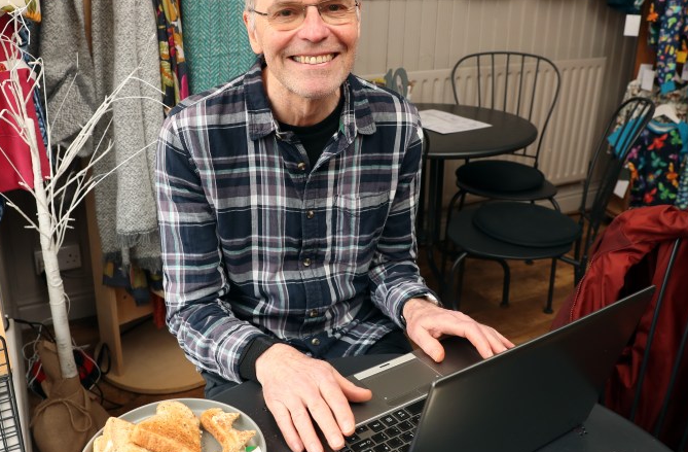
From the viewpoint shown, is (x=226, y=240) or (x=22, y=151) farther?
(x=22, y=151)

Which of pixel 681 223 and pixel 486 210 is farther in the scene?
pixel 486 210

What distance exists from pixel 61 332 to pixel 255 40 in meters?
1.06

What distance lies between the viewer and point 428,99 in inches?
130

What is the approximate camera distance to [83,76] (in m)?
1.88

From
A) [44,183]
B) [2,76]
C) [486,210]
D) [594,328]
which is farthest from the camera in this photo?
[486,210]

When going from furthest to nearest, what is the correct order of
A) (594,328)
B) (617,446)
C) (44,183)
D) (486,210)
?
(486,210)
(44,183)
(617,446)
(594,328)

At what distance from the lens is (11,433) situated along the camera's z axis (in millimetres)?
1221

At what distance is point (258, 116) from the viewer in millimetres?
1228

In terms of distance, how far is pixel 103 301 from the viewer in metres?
2.30

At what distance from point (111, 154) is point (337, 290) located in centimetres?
105

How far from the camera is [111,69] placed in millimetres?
1964

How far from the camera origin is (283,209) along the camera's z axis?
1269mm

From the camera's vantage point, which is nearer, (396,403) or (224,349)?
(396,403)

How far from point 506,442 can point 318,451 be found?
0.76 feet

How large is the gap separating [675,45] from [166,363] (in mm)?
2857

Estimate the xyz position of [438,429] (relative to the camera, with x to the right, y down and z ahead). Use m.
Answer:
(0.09, 0.20, 0.66)

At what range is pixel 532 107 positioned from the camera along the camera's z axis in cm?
356

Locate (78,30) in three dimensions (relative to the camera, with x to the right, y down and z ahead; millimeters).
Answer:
(-764, -563, 1858)

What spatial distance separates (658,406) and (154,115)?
59.9 inches

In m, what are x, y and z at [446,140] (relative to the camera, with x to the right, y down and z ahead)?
(0.40, -0.33, 2.52)

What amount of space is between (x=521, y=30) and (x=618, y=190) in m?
1.05

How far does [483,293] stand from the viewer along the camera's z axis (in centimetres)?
305
